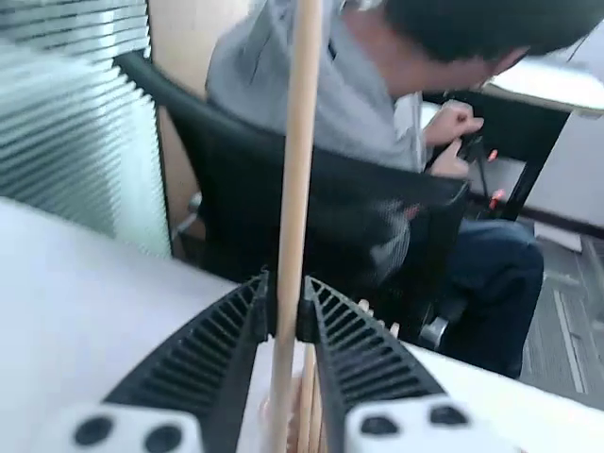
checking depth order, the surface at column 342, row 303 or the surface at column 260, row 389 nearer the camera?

the surface at column 342, row 303

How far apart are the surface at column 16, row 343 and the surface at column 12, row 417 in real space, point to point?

74 mm

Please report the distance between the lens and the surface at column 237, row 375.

101 mm

